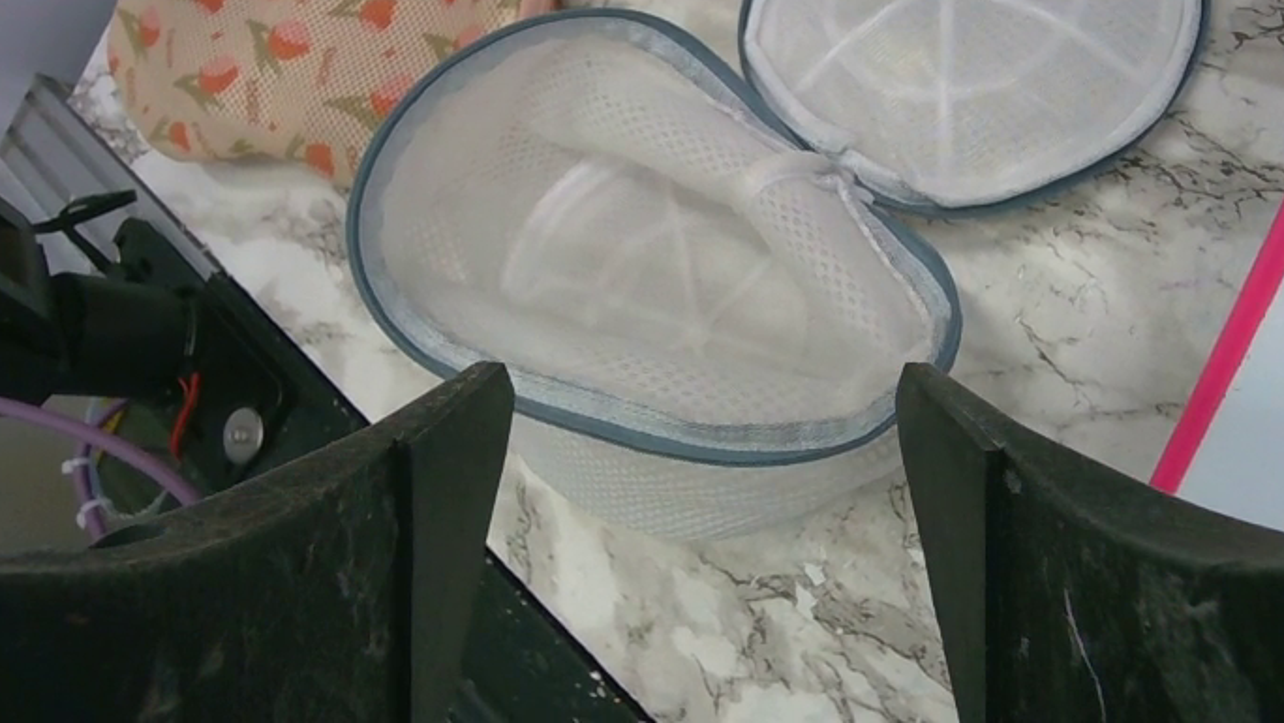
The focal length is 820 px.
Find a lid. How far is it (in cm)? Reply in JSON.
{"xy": [977, 8], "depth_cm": 27.6}
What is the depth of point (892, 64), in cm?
27.9
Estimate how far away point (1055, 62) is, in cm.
26.7
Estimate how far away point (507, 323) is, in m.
0.239
